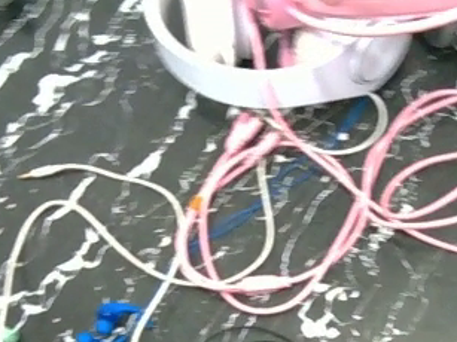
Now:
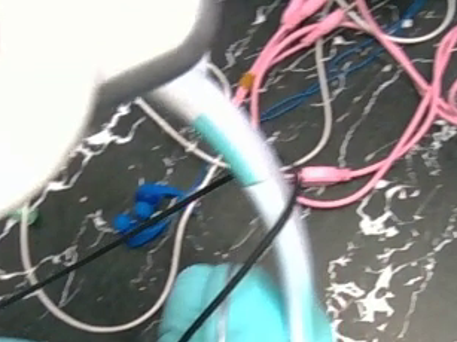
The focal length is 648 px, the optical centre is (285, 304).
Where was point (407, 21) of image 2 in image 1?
[342, 135]
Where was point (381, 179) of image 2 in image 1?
[320, 282]
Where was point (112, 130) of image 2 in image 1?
[83, 256]
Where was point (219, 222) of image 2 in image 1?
[173, 334]
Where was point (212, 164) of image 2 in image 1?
[164, 281]
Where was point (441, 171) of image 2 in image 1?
[379, 271]
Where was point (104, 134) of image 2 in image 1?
[76, 261]
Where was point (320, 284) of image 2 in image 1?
out of view
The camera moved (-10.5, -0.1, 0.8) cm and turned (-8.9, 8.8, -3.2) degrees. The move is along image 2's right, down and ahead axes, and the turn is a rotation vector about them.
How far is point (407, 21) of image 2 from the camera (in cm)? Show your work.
In image 1: (342, 135)
Lens distortion: small
Without the rotation = (342, 135) rotated by (8.9, -8.8, 3.2) degrees = (255, 23)
Shift in x = 255 - 407 = -152 px
Pixels from centre = 255 - 285 = -30 px
Depth = (focal length * move right - pixels from centre * move ahead) / shift = (648 * (-10.5) - (-30) * 0.8) / (-152) = (-6804 - (-24)) / (-152) = -6780 / (-152) = 44.6 cm
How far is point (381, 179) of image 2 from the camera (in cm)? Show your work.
In image 1: (320, 282)
Lens distortion: small
Without the rotation = (320, 282) rotated by (8.9, -8.8, 3.2) degrees = (224, 179)
Shift in x = 224 - 381 = -157 px
Pixels from centre = 224 - 285 = -61 px
Depth = (focal length * move right - pixels from centre * move ahead) / shift = (648 * (-10.5) - (-61) * 0.8) / (-157) = (-6804 - (-48.8)) / (-157) = -6755.2 / (-157) = 43.0 cm
